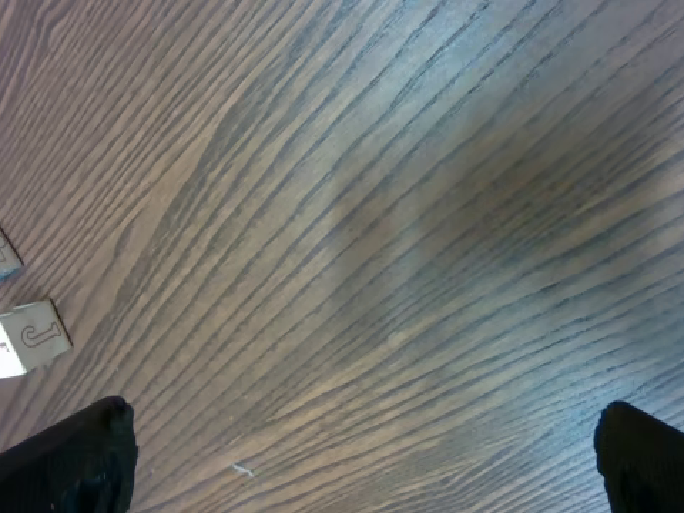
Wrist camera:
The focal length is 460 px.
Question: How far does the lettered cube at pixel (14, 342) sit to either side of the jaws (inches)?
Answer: left: 7.3 in

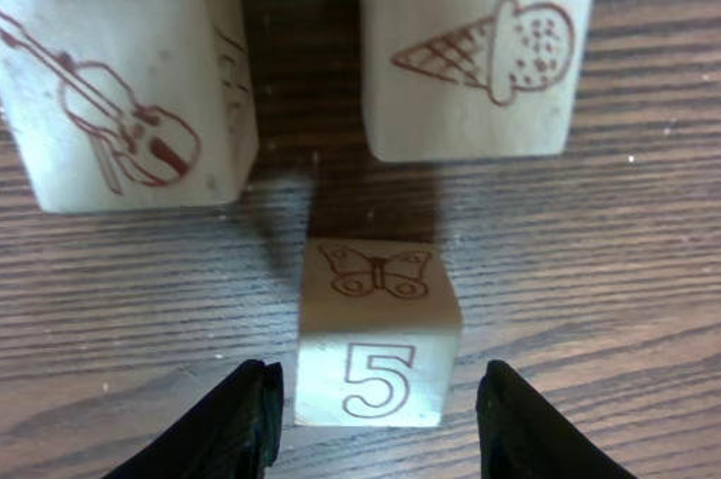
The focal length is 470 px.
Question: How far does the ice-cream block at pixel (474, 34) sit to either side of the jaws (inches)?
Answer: right: 0.6 in

